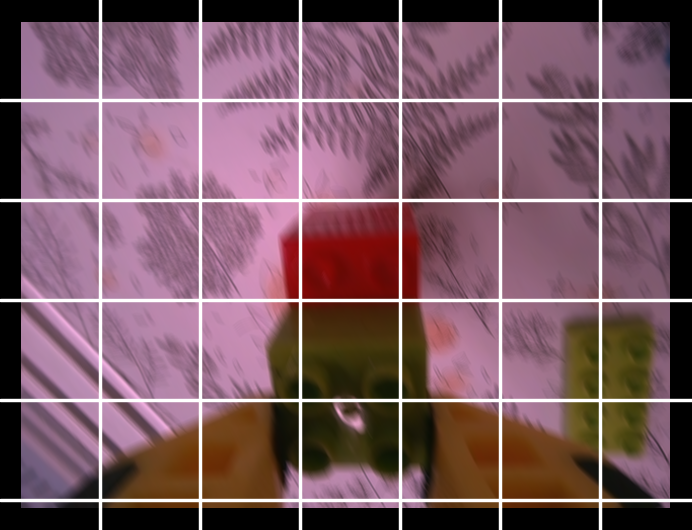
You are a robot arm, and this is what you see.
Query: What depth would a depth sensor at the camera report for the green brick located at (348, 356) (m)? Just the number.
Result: 0.079
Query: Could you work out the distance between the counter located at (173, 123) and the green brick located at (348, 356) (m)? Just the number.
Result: 0.135
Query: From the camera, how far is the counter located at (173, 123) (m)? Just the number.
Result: 0.163
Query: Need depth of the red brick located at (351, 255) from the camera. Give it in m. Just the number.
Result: 0.092
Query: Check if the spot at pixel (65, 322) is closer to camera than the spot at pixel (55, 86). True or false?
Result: false
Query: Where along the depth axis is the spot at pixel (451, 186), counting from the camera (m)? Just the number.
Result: 0.157
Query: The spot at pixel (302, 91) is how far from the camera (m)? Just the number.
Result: 0.153
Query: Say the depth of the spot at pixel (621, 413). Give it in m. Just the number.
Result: 0.167
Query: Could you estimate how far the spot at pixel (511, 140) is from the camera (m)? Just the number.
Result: 0.149
